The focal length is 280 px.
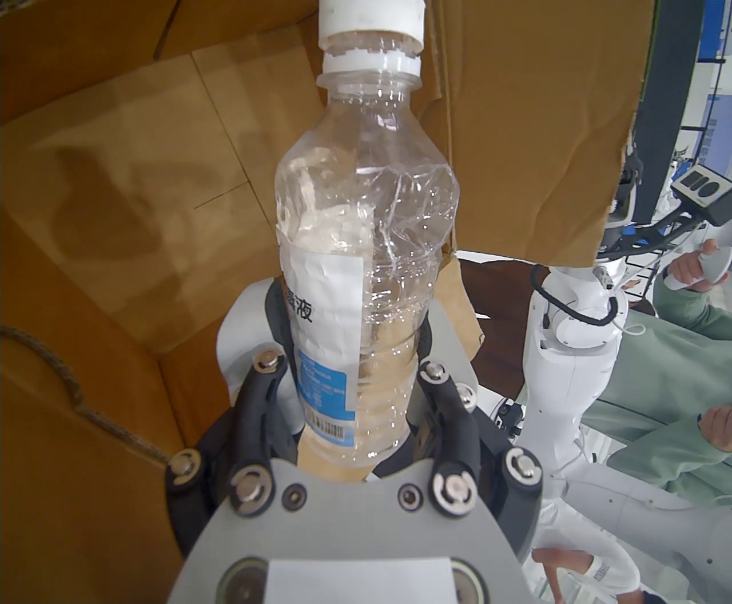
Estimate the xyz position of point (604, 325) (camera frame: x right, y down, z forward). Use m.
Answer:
(0.290, 0.024, 0.303)

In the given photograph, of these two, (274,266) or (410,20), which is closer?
(410,20)

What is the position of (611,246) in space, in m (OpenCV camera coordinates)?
(0.282, -0.064, 0.285)

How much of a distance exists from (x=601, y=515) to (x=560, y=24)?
1.859ft

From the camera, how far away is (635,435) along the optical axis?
0.56m

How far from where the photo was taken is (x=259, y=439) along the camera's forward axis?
0.07 metres

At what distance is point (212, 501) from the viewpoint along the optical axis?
0.06 metres

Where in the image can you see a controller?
[715, 267]

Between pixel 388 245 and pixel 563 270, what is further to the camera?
pixel 563 270

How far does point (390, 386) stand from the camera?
0.11 meters

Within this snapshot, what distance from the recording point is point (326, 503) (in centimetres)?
5.6

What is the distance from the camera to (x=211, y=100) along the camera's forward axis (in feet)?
0.76

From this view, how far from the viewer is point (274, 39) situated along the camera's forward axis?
9.60 inches

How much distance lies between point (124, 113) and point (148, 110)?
0.02 metres

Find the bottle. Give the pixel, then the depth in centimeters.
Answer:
[361,276], 8.4 centimeters

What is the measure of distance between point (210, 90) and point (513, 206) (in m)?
0.28

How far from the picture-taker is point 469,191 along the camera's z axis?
0.798ft

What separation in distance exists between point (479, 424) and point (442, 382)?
1.6cm

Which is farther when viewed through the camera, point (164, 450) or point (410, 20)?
point (164, 450)
